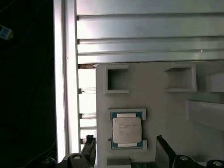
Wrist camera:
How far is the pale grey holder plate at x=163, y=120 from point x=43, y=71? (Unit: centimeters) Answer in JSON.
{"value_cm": 98.0}
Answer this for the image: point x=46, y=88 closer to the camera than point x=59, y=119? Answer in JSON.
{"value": false}
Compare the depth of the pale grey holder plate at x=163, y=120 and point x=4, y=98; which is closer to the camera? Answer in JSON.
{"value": "pale grey holder plate at x=163, y=120"}
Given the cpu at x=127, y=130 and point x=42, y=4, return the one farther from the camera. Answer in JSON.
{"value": "point x=42, y=4"}
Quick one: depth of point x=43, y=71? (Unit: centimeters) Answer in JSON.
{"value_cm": 109.6}
